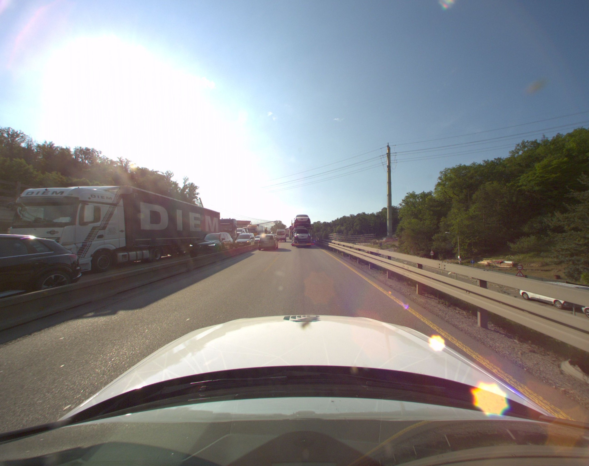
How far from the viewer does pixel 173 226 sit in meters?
15.2

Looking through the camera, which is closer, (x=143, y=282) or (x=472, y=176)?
(x=143, y=282)

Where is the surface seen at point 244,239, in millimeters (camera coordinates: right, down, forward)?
(-6437, 896, 26014)

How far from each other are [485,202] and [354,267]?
55038 mm

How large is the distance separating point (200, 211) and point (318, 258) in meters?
12.2

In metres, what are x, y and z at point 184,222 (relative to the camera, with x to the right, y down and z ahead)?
(-8.64, -0.69, 16.71)

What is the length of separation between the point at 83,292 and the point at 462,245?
59.9 m

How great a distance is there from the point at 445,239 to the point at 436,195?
91.9 ft

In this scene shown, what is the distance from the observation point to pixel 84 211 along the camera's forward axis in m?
8.78

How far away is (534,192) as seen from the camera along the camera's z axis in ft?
159

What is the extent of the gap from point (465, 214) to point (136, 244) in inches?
2333

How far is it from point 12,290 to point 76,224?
17.0 feet

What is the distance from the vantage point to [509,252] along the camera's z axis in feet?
143

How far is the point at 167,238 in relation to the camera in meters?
14.4

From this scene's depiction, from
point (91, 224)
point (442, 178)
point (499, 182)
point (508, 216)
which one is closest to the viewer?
point (91, 224)

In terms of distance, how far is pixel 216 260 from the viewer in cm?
1269

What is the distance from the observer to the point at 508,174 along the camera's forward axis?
55.6m

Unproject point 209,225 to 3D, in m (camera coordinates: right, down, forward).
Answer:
(-8.70, -0.58, 21.63)

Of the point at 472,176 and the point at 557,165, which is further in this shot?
the point at 472,176

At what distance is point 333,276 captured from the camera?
25.1 ft

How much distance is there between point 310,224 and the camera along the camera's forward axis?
2498cm

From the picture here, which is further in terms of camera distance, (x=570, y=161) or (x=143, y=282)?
(x=570, y=161)

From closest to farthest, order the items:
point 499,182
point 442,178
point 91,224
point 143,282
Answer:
point 143,282, point 91,224, point 499,182, point 442,178
